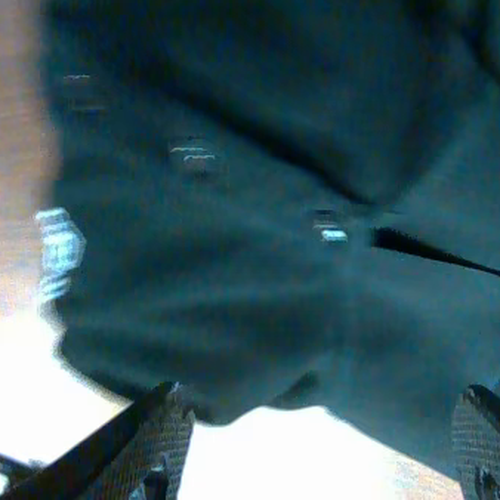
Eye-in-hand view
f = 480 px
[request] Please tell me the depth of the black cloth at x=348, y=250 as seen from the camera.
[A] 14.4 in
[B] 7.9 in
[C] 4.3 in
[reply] B
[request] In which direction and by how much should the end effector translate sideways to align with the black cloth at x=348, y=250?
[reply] Right: 0.4 in.
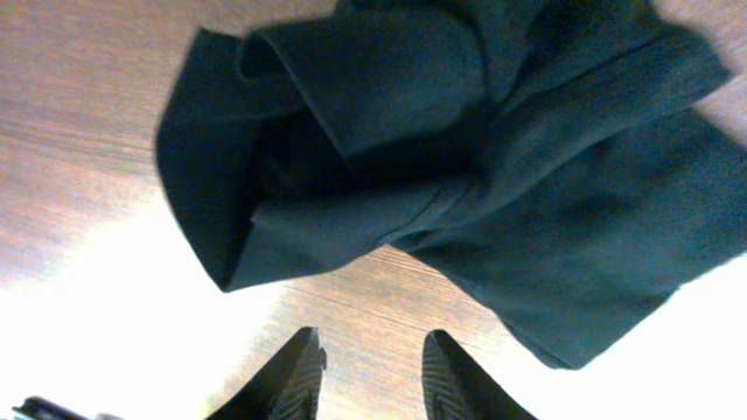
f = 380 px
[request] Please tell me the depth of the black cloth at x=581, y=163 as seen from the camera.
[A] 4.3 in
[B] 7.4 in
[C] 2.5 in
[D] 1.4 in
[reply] B
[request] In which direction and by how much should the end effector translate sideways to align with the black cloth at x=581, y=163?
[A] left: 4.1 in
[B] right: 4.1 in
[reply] B
